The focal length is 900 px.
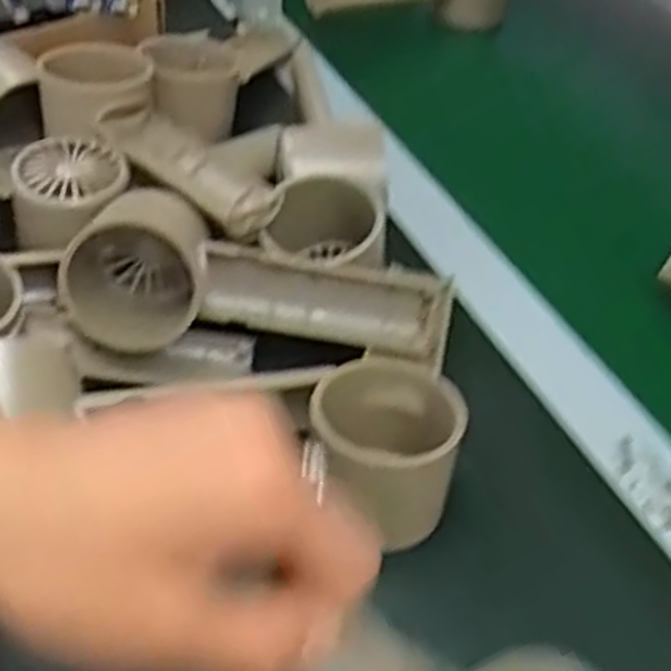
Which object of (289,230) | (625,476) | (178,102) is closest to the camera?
(625,476)

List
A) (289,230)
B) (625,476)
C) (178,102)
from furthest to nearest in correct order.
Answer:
(178,102), (289,230), (625,476)

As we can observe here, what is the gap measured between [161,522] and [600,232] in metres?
0.563

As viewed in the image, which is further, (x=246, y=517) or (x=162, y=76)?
(x=162, y=76)

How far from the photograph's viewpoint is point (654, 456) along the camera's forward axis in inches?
15.95

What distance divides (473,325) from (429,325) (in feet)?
0.142

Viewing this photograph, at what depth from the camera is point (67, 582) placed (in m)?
0.206

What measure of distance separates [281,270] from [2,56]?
220mm

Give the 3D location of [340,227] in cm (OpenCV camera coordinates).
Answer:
(0.2, -5.3, 43.7)

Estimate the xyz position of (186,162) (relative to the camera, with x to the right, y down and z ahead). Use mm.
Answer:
(-74, -86, 442)

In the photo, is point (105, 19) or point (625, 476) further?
point (105, 19)

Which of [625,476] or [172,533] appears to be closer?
[172,533]

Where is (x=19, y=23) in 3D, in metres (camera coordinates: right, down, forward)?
(-0.180, -0.178, 0.502)

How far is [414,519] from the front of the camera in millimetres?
347

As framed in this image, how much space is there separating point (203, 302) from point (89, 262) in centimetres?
6.2

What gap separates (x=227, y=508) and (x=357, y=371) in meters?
0.154

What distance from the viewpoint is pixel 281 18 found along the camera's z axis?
63.3cm

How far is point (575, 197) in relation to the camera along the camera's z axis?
2.299ft

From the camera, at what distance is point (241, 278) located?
392 millimetres

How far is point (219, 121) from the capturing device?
1.674ft

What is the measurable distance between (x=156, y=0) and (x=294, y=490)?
1.383 feet

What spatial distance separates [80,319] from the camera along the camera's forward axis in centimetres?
40.6

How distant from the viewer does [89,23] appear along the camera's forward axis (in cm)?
52.2
